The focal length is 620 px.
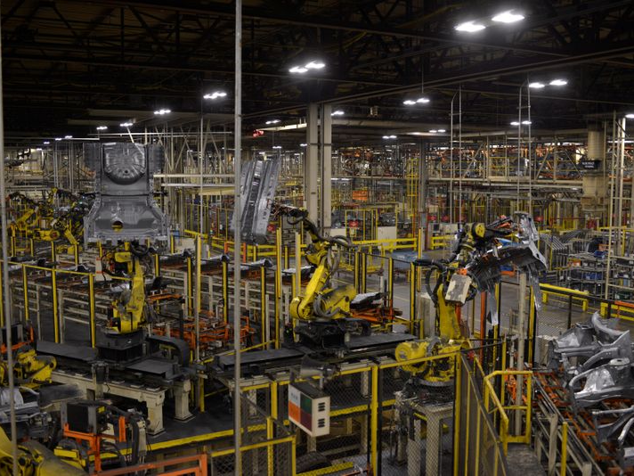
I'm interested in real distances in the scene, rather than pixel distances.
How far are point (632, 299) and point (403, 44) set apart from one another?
28.7ft

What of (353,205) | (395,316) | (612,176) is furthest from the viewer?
(353,205)

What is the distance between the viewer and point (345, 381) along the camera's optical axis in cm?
989

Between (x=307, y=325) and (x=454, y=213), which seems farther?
(x=454, y=213)

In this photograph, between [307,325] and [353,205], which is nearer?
[307,325]

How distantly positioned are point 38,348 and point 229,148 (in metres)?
27.2

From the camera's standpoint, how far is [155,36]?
39.0 ft

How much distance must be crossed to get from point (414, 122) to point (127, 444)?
17.6 m

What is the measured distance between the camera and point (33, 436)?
6.12 meters

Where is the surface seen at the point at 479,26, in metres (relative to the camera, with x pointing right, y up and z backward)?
(2.11, 2.74, -8.07)

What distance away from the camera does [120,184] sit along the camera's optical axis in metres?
9.55

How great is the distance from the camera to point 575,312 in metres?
16.3

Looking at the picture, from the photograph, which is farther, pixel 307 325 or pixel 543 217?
pixel 543 217

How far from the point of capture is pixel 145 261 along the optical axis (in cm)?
972

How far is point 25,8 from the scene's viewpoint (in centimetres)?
1192

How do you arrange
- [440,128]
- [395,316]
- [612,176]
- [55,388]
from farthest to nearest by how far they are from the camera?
[440,128] > [612,176] > [395,316] > [55,388]

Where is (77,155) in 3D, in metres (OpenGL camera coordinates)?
(-11.91, 4.09, -31.12)

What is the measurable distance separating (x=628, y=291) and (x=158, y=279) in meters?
12.4

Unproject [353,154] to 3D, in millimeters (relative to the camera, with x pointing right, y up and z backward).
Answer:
(2476, 5707, -42756)

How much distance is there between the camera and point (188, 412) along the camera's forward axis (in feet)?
29.7

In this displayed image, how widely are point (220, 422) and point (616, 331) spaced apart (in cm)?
581

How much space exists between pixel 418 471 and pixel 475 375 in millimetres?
1799

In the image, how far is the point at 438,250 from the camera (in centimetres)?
2618
